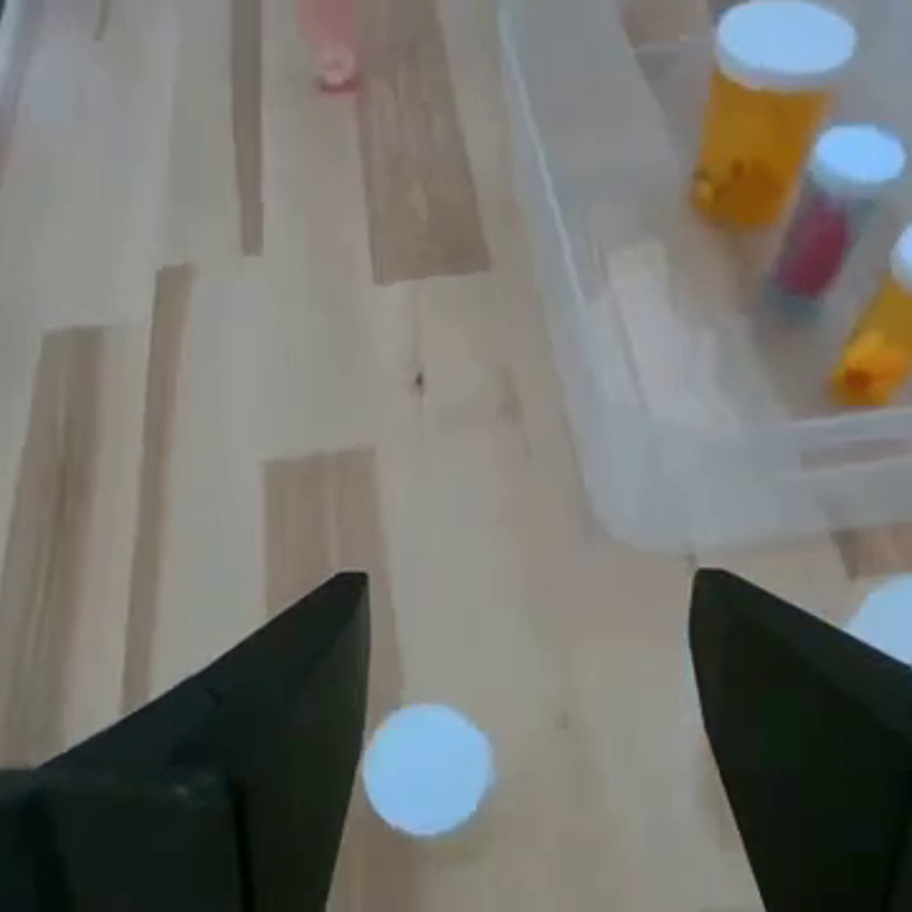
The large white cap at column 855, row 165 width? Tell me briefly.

That'd be about 2.7 cm.

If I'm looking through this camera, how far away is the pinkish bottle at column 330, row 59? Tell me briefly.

About 37.2 cm.

